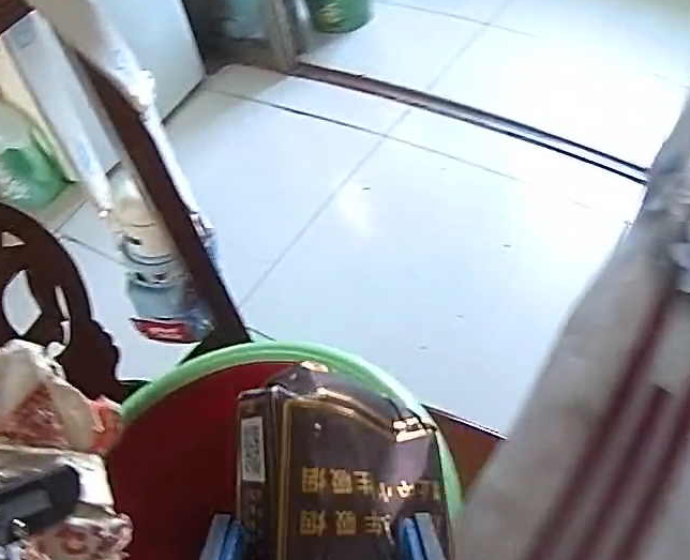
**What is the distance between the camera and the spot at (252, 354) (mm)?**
Close to 420 millimetres.

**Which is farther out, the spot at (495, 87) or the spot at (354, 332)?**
The spot at (495, 87) is the more distant one.

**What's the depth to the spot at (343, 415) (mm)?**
Maybe 119 millimetres.

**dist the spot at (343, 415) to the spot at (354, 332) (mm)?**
About 1108 millimetres apart.

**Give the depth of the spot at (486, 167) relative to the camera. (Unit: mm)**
It's about 1449 millimetres away.

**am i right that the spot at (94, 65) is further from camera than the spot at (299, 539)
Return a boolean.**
true

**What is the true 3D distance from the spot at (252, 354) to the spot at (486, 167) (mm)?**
Roughly 1137 millimetres in a straight line.

